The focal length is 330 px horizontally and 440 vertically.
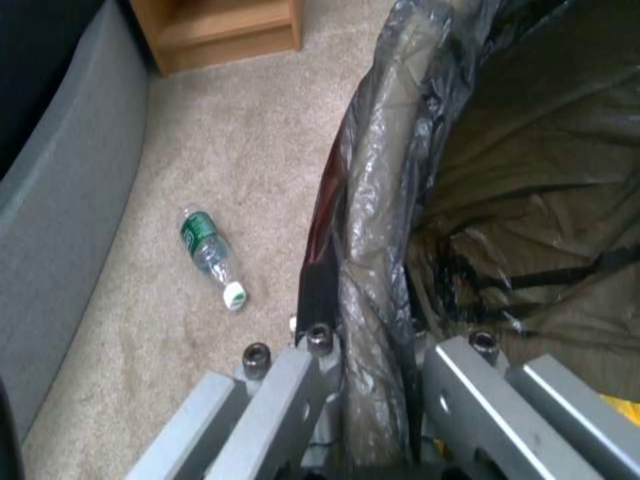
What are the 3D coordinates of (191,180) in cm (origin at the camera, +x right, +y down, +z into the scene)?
(-28.9, -10.4, 73.1)

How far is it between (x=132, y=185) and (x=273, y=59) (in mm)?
439

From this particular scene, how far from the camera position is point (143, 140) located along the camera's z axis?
80.1 cm

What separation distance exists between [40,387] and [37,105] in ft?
1.152

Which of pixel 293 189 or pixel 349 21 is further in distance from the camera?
pixel 349 21

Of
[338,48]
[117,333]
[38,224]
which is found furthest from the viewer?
[338,48]

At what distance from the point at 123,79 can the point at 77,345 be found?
0.457 m

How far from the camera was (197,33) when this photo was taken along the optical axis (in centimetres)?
88.2

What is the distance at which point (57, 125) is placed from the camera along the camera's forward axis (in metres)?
0.556

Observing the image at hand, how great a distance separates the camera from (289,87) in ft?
2.709

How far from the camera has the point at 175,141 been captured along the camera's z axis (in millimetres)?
802

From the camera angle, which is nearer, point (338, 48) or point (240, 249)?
point (240, 249)

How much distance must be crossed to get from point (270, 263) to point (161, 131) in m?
0.459

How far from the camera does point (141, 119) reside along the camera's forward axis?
0.803 metres

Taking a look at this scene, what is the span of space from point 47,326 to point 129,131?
372mm

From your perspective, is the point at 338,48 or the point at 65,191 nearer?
the point at 65,191

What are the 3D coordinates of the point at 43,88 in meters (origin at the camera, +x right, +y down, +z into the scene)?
(-0.480, -0.200, 0.561)

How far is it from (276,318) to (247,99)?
0.481 m

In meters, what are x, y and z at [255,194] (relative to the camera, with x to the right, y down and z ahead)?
(-0.134, -0.074, 0.678)

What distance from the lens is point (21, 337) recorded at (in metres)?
0.479

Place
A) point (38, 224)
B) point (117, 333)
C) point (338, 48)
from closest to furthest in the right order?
point (38, 224)
point (117, 333)
point (338, 48)

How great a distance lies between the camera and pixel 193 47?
2.965 ft

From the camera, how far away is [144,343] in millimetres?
567
